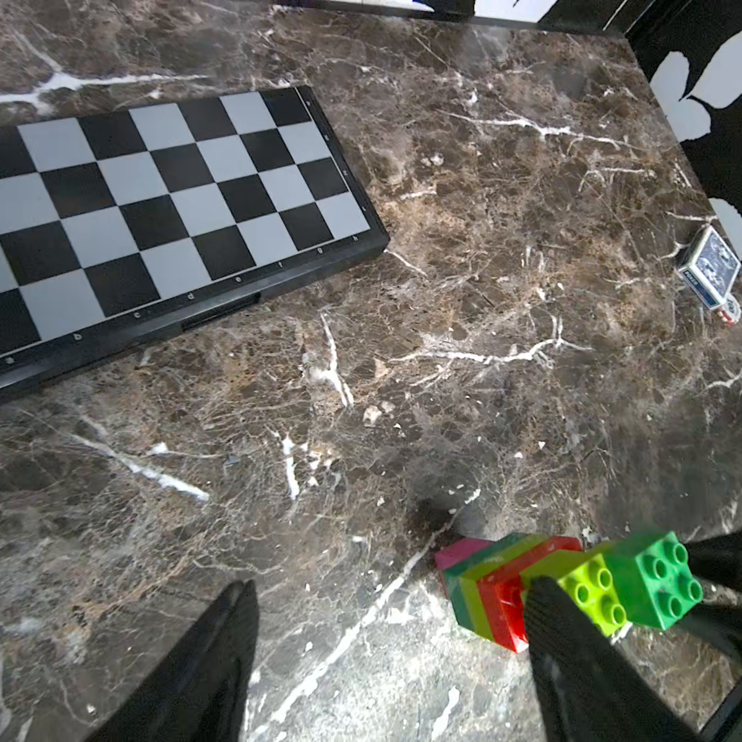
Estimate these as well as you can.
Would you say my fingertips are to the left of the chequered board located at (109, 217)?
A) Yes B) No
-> B
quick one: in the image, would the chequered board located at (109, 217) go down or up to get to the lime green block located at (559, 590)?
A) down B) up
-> A
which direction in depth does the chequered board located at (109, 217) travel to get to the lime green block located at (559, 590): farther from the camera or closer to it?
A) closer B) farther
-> A
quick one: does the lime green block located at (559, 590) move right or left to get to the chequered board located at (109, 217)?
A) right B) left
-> B
